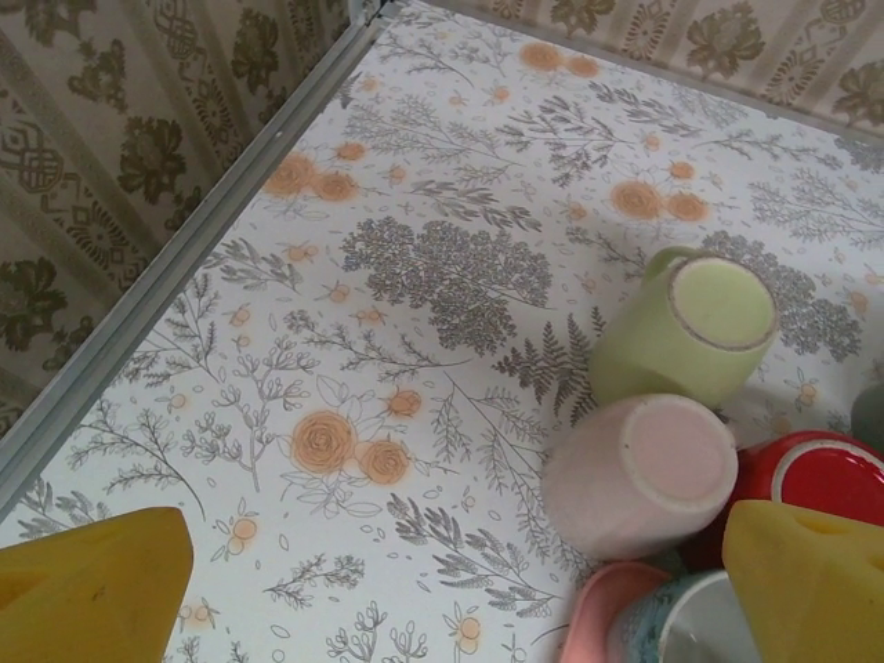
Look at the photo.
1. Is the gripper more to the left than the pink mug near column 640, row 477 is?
yes
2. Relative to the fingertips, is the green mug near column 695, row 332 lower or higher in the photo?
In the photo, the green mug near column 695, row 332 appears higher than the fingertips.
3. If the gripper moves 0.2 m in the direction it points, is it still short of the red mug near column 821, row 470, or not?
no
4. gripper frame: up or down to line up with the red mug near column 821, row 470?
In the end effector's frame, the vertical direction toward the red mug near column 821, row 470 is down.
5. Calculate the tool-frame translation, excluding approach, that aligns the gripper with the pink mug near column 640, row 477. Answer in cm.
Go 8.1 cm to the right and 8.6 cm down.
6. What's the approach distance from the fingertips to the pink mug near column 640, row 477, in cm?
Around 11.2 cm to go.
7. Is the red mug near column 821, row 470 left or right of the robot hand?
I'd say right.
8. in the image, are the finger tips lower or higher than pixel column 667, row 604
The finger tips are higher in the image.
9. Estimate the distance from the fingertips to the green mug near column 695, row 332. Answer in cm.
Roughly 21.2 cm.
